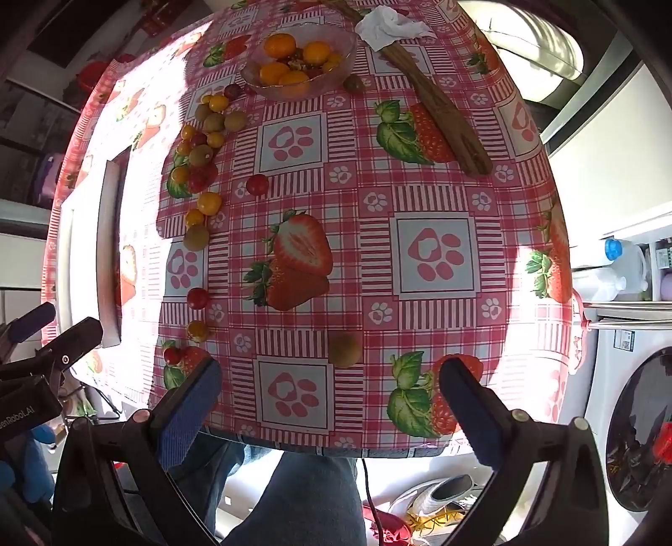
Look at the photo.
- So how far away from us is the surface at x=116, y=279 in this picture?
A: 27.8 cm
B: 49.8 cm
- A
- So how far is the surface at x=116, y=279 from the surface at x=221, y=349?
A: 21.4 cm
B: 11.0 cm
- A
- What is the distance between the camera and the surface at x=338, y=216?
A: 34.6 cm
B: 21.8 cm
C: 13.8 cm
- B
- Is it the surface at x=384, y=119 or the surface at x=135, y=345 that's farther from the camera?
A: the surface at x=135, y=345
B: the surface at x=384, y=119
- A
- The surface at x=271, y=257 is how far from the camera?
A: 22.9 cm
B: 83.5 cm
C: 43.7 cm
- A
